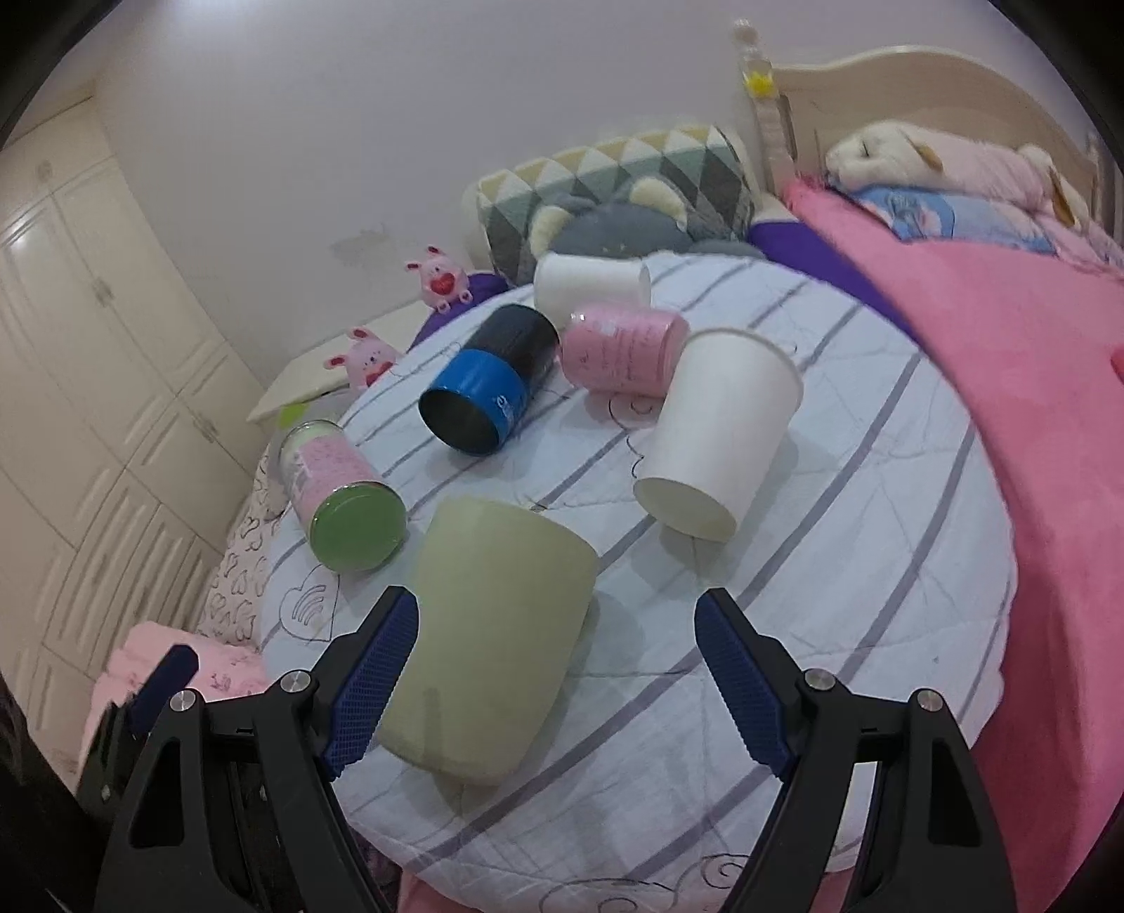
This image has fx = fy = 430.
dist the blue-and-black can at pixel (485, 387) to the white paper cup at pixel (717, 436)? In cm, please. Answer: 15.2 cm
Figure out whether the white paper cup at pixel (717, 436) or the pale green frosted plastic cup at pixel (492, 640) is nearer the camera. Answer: the pale green frosted plastic cup
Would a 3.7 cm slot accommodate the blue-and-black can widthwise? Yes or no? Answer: no
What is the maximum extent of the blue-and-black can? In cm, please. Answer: 12.1 cm
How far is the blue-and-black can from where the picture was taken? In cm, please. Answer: 26.8 cm
